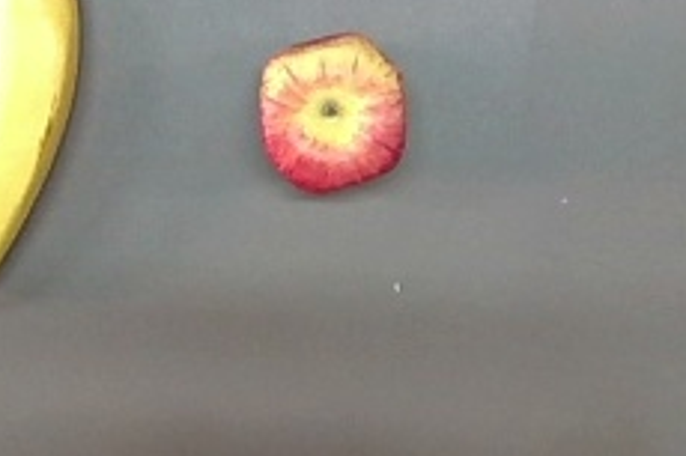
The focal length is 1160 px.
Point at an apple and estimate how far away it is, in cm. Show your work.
Position in the image: (332, 93)
Edge pixels: (332, 37), (332, 189)
Span in the image = 189 − 37 = 152 px
Actual span ≈ 6.4 cm
Distance from the camera = focal length × actual span / span in the image = 1160 × 6.4 / 152 = 48.8 cm
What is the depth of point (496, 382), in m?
0.557
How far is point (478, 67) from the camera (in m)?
0.543
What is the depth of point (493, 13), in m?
0.541
